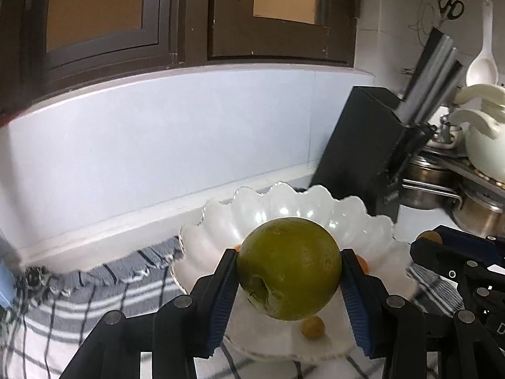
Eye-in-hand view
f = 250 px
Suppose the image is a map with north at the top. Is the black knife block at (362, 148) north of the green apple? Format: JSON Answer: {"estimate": "yes"}
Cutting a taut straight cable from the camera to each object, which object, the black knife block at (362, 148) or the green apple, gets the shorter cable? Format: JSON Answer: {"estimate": "the green apple"}
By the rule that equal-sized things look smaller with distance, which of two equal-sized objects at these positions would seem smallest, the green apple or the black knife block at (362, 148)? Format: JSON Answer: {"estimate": "the black knife block"}
